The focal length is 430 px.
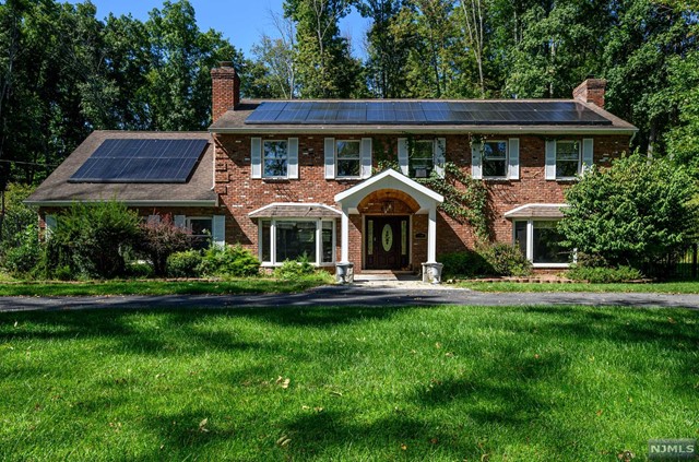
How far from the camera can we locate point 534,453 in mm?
2846

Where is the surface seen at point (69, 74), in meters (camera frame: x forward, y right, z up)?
(35.31, -22.75, 12.68)

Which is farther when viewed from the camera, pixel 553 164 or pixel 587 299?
pixel 553 164

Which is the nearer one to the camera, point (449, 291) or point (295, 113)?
point (449, 291)

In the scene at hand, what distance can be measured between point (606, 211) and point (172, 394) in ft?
47.8

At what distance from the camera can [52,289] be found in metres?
10.8

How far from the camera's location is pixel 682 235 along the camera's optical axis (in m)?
14.2

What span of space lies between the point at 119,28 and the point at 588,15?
3640 centimetres

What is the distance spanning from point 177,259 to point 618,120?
17552 millimetres

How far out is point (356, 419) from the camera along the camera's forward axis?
3.29 meters

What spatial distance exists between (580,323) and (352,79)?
31039 mm

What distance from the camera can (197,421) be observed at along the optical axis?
3260 millimetres

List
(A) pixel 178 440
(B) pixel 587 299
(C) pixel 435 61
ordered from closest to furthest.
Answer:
1. (A) pixel 178 440
2. (B) pixel 587 299
3. (C) pixel 435 61

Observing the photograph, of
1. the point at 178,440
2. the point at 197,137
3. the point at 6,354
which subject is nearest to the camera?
the point at 178,440

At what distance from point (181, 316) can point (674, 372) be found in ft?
20.7

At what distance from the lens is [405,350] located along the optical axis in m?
4.96

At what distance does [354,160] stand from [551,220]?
797cm

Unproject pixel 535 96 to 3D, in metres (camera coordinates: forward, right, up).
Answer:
(26.45, 11.33, 8.17)

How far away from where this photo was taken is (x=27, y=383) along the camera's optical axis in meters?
3.95

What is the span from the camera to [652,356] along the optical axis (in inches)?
184

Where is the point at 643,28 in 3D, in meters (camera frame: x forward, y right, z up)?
(25.95, 17.56, 12.06)

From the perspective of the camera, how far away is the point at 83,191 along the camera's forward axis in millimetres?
17281
